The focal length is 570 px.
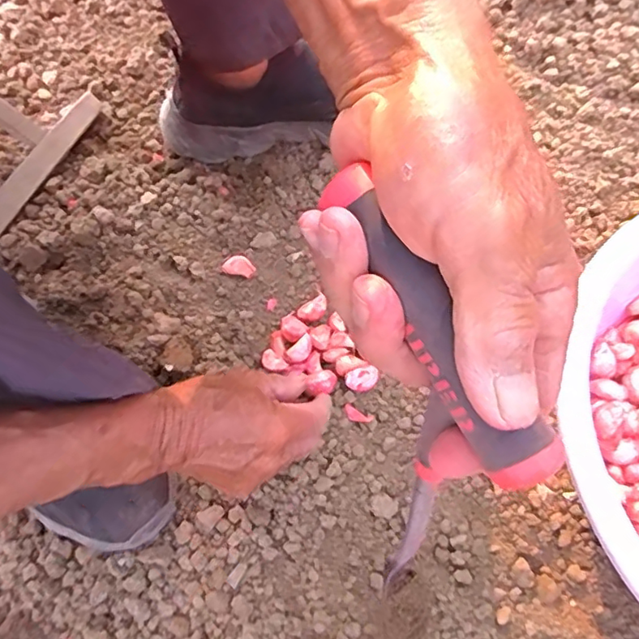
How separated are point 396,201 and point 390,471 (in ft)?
1.142

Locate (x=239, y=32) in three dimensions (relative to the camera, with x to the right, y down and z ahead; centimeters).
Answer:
(-6.2, -22.3, 44.2)

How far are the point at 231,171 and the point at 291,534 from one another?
0.356 metres

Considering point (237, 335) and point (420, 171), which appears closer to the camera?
point (420, 171)

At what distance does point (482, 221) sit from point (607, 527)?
10.69 inches

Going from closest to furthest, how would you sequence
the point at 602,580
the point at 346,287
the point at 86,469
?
1. the point at 346,287
2. the point at 86,469
3. the point at 602,580

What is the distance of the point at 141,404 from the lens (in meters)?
0.372

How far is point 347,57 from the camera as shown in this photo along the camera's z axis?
0.192 metres

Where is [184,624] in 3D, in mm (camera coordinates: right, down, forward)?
(-102, 231, 429)

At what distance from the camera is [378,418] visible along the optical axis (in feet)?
1.607

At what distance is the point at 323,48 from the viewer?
0.205 m

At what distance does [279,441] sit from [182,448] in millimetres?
65

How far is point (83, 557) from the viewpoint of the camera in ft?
1.451

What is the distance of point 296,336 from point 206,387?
127mm

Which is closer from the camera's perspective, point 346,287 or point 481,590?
point 346,287

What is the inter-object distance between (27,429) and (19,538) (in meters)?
0.178

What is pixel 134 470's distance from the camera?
1.215ft

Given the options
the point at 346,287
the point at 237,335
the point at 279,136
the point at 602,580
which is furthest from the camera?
the point at 279,136

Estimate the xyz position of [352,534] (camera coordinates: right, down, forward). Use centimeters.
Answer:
(2.6, 17.1, 45.1)

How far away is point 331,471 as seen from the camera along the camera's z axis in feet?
1.528

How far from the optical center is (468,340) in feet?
0.536

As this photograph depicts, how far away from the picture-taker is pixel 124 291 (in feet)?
1.757

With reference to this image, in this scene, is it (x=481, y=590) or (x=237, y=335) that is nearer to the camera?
(x=481, y=590)
